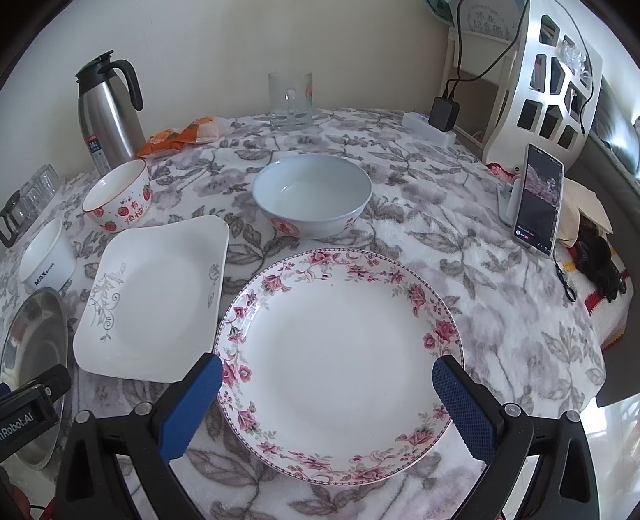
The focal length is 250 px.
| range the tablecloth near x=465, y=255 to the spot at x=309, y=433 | 23.6 centimeters |
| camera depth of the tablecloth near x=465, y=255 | 24.8 centimeters |
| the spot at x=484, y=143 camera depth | 43.7 centimeters |
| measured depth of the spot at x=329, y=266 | 21.7 centimeters |
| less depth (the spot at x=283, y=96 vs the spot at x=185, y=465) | the spot at x=185, y=465 |
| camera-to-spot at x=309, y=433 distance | 14.4 centimeters |
